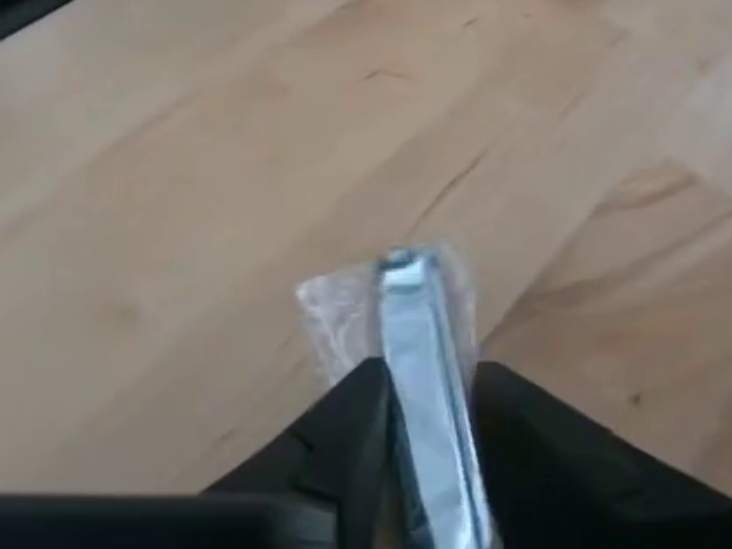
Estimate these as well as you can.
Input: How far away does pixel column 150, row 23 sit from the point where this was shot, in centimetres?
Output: 15.7 cm.
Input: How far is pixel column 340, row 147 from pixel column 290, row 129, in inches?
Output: 0.5 in.
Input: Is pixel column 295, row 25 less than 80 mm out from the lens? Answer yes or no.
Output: No.
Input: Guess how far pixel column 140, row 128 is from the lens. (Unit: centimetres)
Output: 14.1 cm.
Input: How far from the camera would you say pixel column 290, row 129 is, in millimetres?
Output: 141 mm.
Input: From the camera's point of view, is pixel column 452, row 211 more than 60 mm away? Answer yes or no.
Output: Yes.
